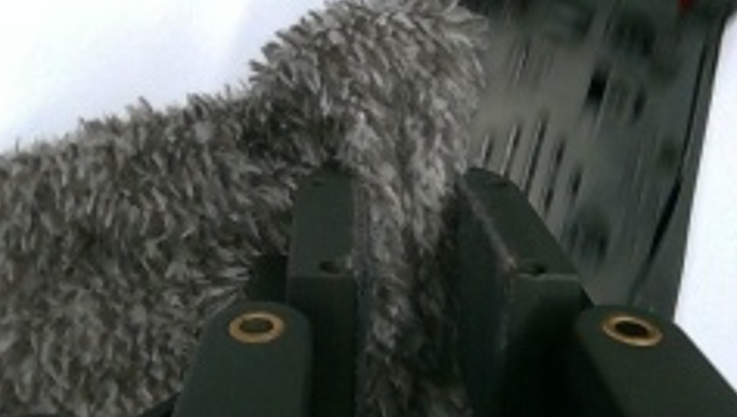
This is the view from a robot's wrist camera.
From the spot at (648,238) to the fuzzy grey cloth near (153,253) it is 10.2 cm.
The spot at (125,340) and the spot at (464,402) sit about 4.8 cm from each other.
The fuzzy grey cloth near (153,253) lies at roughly 9.9 cm from the camera.
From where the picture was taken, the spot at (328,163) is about 9.5 cm away.
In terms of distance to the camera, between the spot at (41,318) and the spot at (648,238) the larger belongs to the spot at (648,238).
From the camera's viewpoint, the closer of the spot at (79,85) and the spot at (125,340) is the spot at (125,340).
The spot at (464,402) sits 9.0 cm from the camera.
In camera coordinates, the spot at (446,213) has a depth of 9.5 cm.
